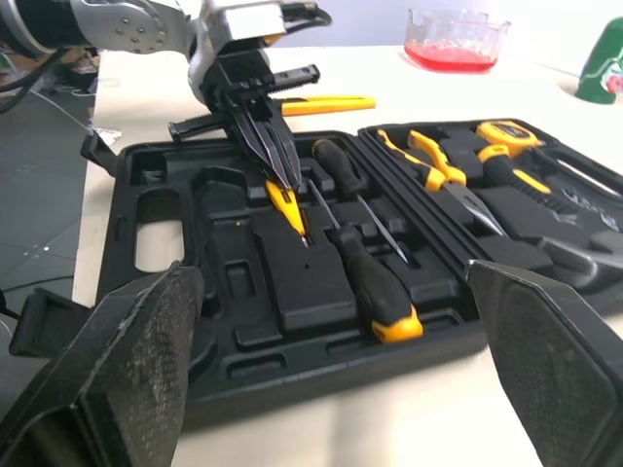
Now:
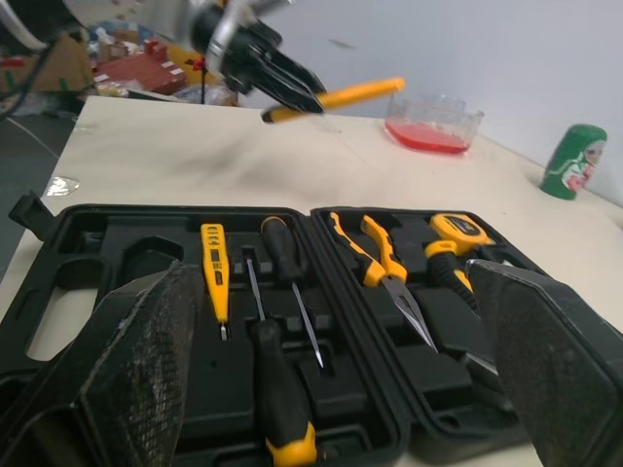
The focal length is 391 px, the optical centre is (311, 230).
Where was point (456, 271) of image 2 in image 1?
[514, 171]
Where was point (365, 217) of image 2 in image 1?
[412, 132]
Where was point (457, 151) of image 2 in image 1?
[482, 67]
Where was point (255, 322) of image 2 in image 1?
[333, 230]
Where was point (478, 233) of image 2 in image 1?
[527, 136]
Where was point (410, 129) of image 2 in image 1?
[432, 50]
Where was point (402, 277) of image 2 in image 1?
[462, 181]
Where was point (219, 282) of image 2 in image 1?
[288, 201]
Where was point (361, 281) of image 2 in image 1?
[425, 187]
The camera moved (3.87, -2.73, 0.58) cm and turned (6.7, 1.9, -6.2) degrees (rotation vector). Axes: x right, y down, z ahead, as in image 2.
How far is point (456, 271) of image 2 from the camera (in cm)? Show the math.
In image 1: (514, 171)
Lens distortion: small
Corrected for the turn = (514, 171) rotated by (-6.7, -1.9, 6.2) degrees = (499, 239)
Shift in x = 499 - 456 = 43 px
Pixels from centre = 499 - 311 = 188 px
Depth = (focal length * move right - pixels from centre * move ahead) / shift = (391 * 3.87 - 188 * 0.58) / 43 = (1513.17 - 109.04) / 43 = 1404.13 / 43 = 32.7 cm
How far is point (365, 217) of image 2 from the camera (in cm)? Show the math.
In image 1: (412, 132)
Lens distortion: small
Corrected for the turn = (412, 132) rotated by (-6.7, -1.9, 6.2) degrees = (404, 190)
Shift in x = 404 - 365 = 39 px
Pixels from centre = 404 - 311 = 93 px
Depth = (focal length * move right - pixels from centre * move ahead) / shift = (391 * 3.87 - 93 * 0.58) / 39 = (1513.17 - 53.94) / 39 = 1459.23 / 39 = 37.4 cm
